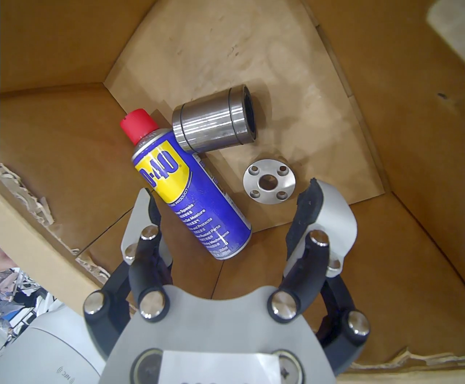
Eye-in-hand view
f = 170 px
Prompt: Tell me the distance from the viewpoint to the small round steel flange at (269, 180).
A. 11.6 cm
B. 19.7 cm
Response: B

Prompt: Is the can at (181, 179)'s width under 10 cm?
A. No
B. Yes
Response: B

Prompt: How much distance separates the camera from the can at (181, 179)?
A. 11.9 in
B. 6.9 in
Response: B

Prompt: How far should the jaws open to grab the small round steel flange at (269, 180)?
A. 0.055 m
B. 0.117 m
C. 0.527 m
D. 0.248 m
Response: A

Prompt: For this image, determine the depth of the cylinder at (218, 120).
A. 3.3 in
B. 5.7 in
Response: B

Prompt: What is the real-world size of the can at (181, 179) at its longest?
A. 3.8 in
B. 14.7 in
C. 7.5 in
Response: C

